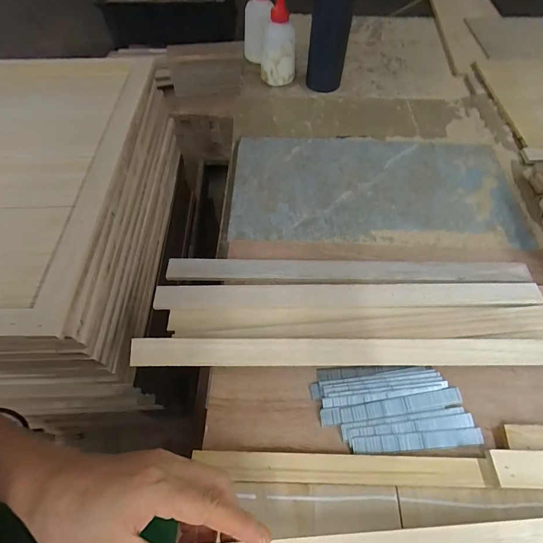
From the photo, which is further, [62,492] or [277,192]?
[277,192]

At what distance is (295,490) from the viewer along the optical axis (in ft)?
0.939

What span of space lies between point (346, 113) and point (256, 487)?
549 millimetres

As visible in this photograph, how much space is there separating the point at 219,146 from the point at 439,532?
1.298 metres

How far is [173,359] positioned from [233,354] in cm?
5.6

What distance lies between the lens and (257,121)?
1.903 ft

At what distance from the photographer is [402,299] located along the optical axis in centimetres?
36.6

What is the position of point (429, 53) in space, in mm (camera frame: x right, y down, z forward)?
(325, -447, 674)

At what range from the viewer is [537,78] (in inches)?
23.22

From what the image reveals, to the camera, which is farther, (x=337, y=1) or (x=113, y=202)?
(x=337, y=1)

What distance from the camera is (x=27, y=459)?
0.788 feet

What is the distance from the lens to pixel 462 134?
555 mm

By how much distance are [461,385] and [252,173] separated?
36.2 cm

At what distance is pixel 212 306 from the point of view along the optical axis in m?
0.366

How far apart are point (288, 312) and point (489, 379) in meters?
0.208

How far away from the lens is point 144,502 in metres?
0.215

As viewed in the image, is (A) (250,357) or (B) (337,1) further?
(B) (337,1)

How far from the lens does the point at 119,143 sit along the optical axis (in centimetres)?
42.1

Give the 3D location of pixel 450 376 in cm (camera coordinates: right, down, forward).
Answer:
(17.5, 10.2, 33.8)

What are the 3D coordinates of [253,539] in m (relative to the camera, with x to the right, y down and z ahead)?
(-0.011, 0.167, 0.225)

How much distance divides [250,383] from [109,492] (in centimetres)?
14.7

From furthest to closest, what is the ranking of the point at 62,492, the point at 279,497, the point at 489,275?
the point at 489,275, the point at 279,497, the point at 62,492

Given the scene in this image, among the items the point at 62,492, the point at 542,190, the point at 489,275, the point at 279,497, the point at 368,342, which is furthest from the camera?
the point at 542,190
